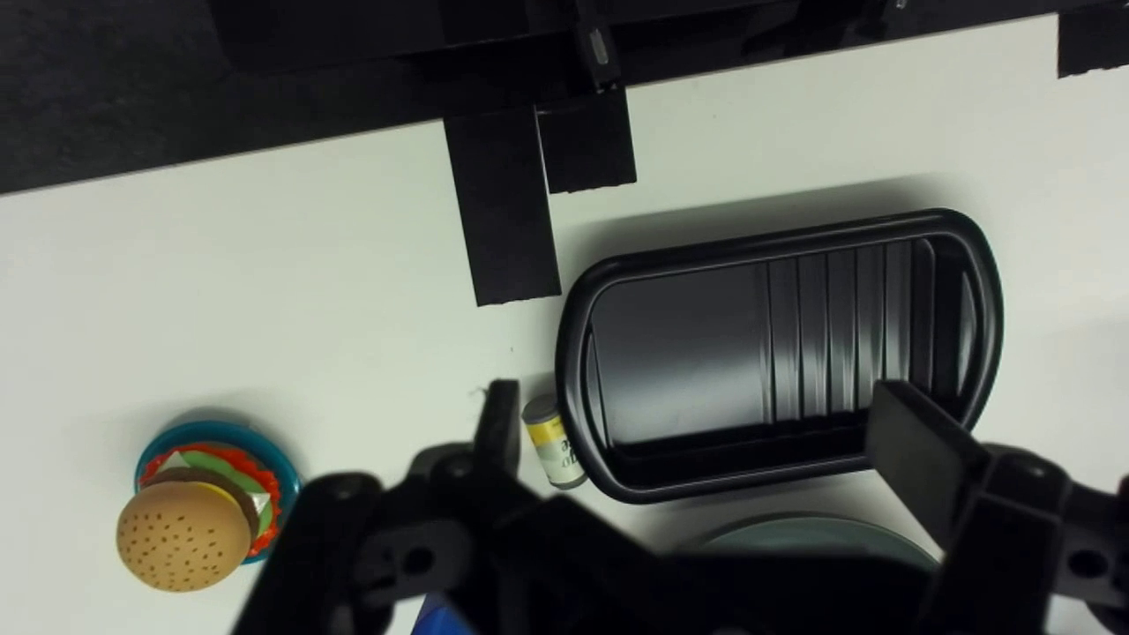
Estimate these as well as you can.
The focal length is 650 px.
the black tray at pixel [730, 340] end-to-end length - 10 in
